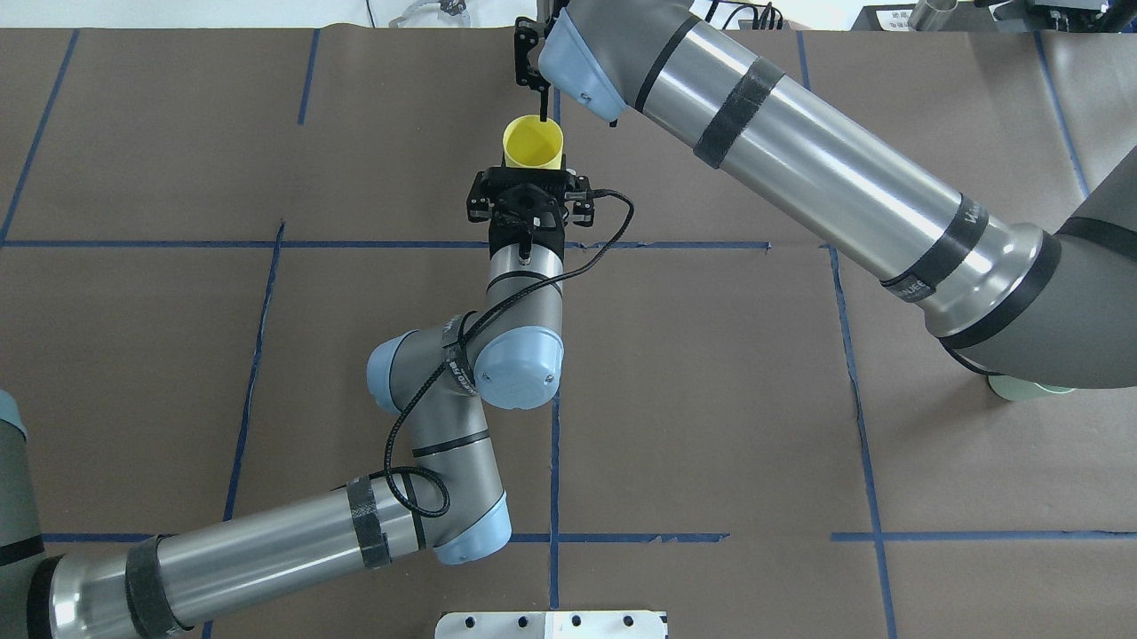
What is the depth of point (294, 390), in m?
0.820
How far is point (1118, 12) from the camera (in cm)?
111.8
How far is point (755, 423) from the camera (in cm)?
81.1
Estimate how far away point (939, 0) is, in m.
1.078
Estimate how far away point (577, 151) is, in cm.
95.5
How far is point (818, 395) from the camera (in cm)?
82.4
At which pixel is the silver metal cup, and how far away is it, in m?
(926, 15), 1.077 m
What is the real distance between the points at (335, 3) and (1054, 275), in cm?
125.0
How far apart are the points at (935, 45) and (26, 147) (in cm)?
145.0
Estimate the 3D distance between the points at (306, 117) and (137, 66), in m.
0.308
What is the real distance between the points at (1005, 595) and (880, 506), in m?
0.165
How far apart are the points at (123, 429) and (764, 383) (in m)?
0.833
